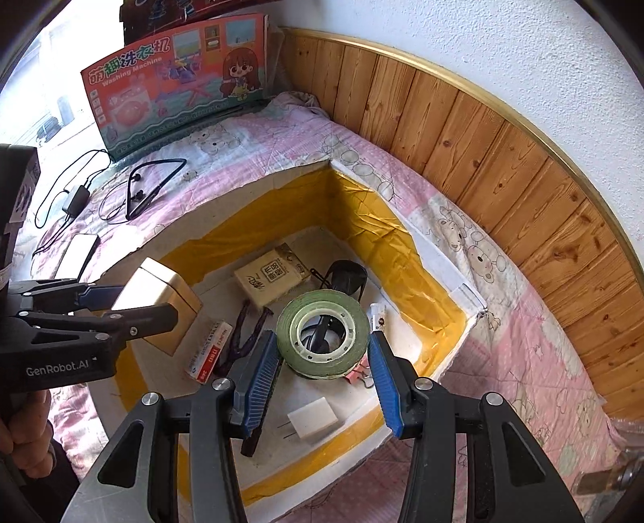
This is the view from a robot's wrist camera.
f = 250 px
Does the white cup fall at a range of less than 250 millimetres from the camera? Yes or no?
I'd need a view that shows the white cup, and this one doesn't.

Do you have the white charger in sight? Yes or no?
yes

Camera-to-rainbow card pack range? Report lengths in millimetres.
I don't see a rainbow card pack.

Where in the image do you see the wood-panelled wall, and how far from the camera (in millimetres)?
x=503, y=161, 303 millimetres

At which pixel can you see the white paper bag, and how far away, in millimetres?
I can't find the white paper bag in this picture.

